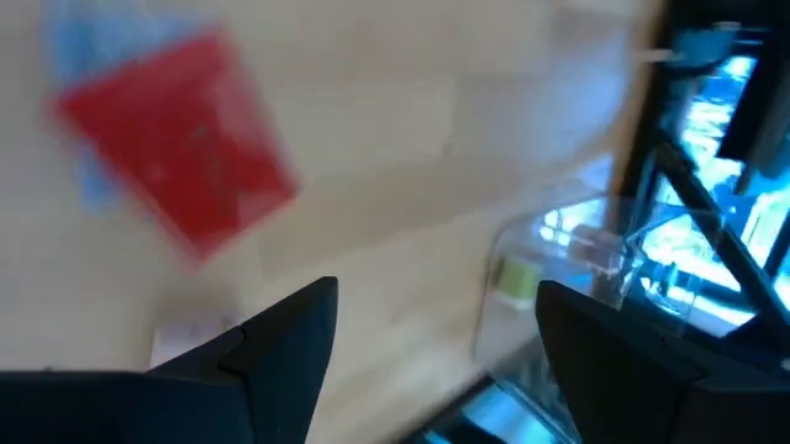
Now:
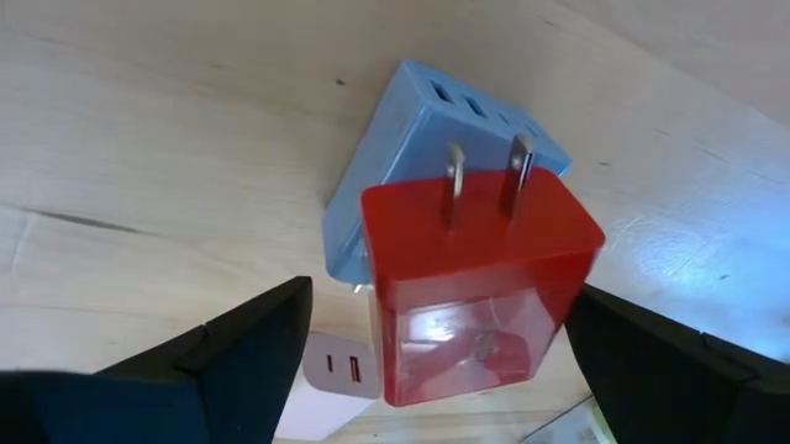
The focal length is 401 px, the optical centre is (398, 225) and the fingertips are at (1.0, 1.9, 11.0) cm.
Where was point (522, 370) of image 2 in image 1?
[282, 192]
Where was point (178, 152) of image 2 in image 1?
out of view
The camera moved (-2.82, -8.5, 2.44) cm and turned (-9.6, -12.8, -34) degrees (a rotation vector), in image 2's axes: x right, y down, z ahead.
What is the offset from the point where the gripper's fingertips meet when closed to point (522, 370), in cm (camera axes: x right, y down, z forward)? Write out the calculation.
In image 1: (282, 192)
Lens distortion: small
Without the rotation = (282, 192) rotated by (9.6, 12.8, 34) degrees = (425, 94)
Parallax in y = 94 - 370 = -276 px
Pixels from centre = 94 - 225 = -131 px
Depth = (focal length * move down - pixels from centre * move ahead) / parallax = (401 * (-8.5) - (-131) * 2.44) / (-276) = (-3408.5 - (-319.64)) / (-276) = -3088.86 / (-276) = 11.2 cm
Right of the camera = (x - centre x) * depth / focal length = (522 - 398) * 11.2 / 401 = 3.5 cm
Down from the camera = (y - centre y) * depth / focal length = (370 - 225) * 11.2 / 401 = 4.0 cm
Offset = (right, down, depth) - fingertips = (3.5, 4.0, 11.2) - (1.0, 1.9, 11.0) = (2.5, 2.1, 0.2) cm
If I closed now, would that point be between the fingertips? no
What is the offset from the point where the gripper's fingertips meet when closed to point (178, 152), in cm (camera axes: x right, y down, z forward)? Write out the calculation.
In image 1: out of view, so can't triangulate
Estimated depth: about 10.5 cm
Right of the camera = (x - centre x) * depth / focal length = (178 - 398) * 10.5 / 401 = -5.8 cm
Down from the camera = (y - centre y) * depth / focal length = (152 - 225) * 10.5 / 401 = -1.9 cm
Offset = (right, down, depth) - fingertips = (-5.8, -1.9, 10.5) - (1.0, 1.9, 11.0) = (-6.8, -3.8, -0.5) cm
If I closed now, would that point be between the fingertips? no
